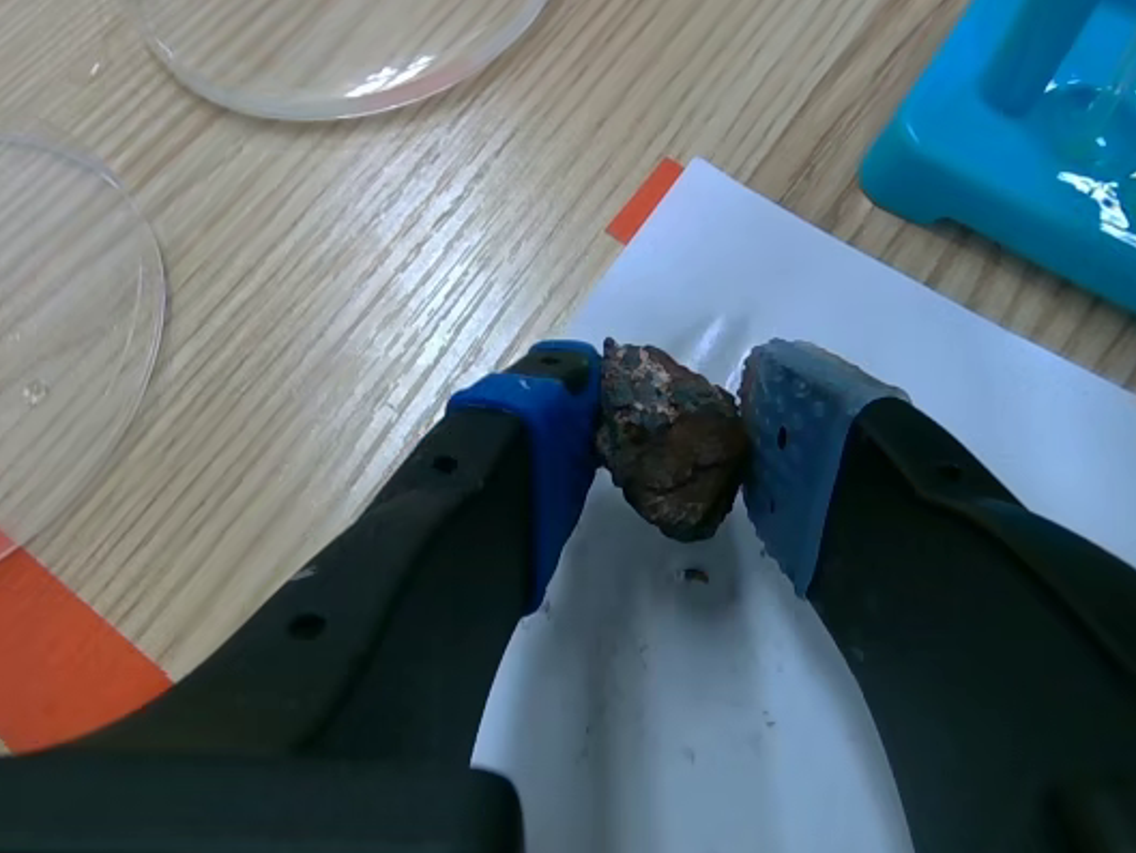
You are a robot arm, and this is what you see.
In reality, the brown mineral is 2.3 cm wide.
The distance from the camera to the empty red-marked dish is 16.8 cm.
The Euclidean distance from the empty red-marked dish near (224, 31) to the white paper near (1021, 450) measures 16.6 cm.
